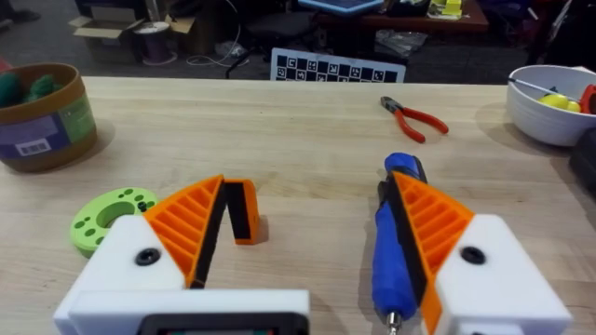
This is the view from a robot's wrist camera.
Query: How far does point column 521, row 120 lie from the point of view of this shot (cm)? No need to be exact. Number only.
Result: 47
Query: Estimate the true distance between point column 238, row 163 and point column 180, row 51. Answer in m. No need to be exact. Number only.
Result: 3.03
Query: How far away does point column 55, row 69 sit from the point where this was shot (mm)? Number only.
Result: 479
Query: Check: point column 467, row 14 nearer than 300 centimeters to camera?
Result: yes
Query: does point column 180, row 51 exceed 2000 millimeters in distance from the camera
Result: yes
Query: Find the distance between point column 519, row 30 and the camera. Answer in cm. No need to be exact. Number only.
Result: 298
